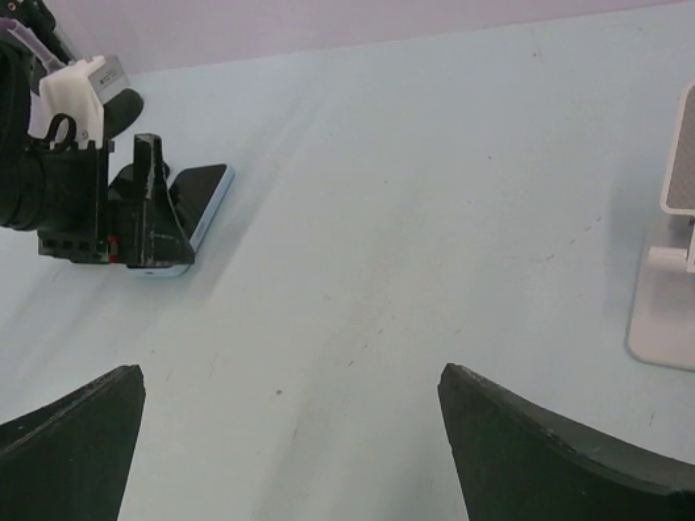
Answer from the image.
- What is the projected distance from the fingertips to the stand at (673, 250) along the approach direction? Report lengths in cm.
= 10.3
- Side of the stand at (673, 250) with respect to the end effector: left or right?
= right
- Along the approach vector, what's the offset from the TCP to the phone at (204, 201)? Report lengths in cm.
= 34.6
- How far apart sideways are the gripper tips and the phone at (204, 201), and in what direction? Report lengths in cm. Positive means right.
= -9.1
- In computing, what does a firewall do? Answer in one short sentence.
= A firewall monitors network traffic and blocks connections that its rules don't allow.
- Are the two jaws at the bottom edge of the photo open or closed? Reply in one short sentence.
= The jaws are open, with a wide gap between them.
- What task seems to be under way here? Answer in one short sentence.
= A robot seems to be picking up a phone, perhaps to put it on the stand.
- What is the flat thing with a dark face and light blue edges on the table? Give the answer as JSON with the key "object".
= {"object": "phone"}
